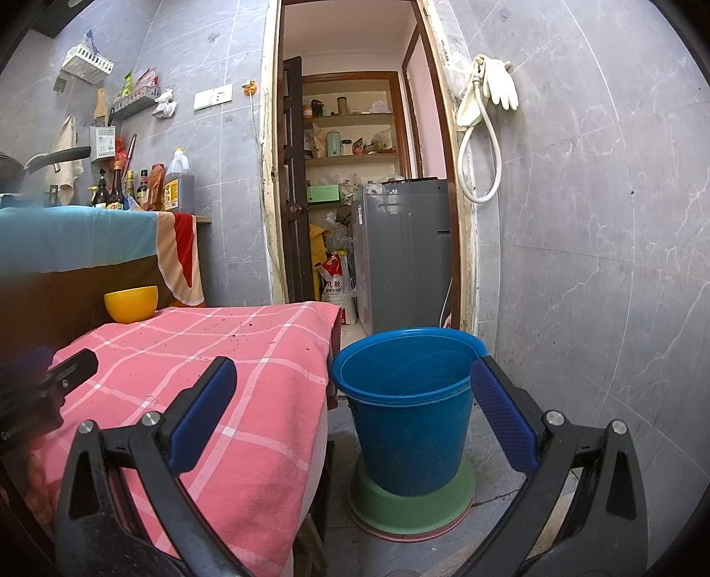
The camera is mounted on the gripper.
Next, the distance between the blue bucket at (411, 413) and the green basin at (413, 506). around 28.3cm
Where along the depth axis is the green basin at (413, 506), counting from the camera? around 39.7cm
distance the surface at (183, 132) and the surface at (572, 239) around 136.9cm
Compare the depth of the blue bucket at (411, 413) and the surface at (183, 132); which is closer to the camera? the blue bucket at (411, 413)
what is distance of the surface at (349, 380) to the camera around 48.4cm
